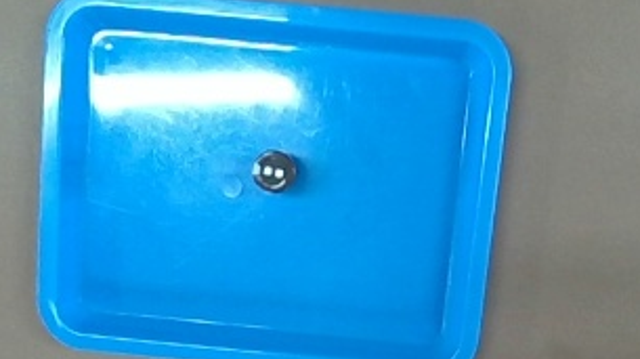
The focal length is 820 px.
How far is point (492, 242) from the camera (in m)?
0.620
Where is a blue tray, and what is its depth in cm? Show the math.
Pixel: (349, 271)
Endpoints: (43, 164), (493, 205)
Apparent span = sqrt((493 - 43)^2 + (205 - 164)^2) = 452 px
Physical span: about 32.8 cm
Distance = focal length * physical span / apparent span = 820 * 32.8 / 452 = 59.5 cm
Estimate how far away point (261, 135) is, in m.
0.610
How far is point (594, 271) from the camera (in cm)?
62.2
